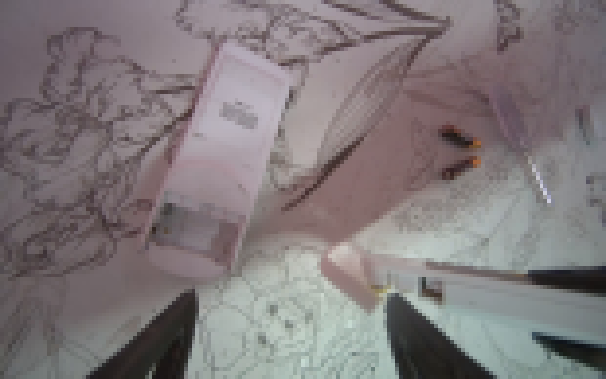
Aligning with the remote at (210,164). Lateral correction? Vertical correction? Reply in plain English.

Before approaching the remote at (210,164), the arm must first move 49 millimeters left and 38 millimeters up.

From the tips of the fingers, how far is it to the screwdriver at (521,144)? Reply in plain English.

The screwdriver at (521,144) lies roughly 306 millimeters from the fingertips.

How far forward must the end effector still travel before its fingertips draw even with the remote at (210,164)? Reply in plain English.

The approach depth from the fingertips to the remote at (210,164) is about 64 millimeters.

